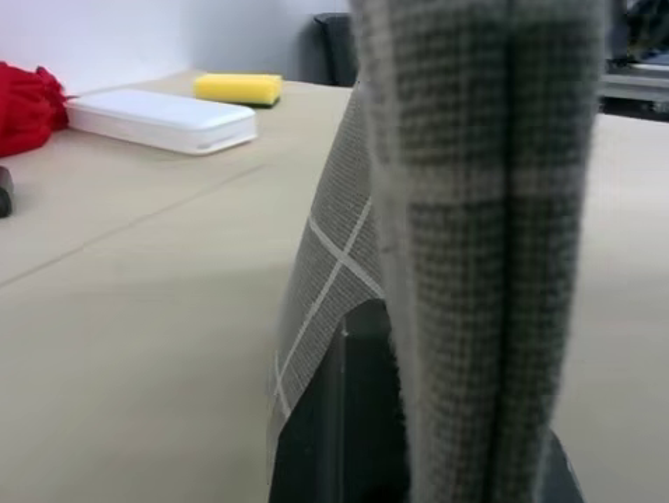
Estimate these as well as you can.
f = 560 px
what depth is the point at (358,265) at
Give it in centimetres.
Around 10.2 cm.
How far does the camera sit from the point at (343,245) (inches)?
Looks like 4.2 in.
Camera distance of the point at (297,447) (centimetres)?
Depth: 6.2 cm.
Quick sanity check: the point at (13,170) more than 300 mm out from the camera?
yes
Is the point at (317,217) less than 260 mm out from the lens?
yes
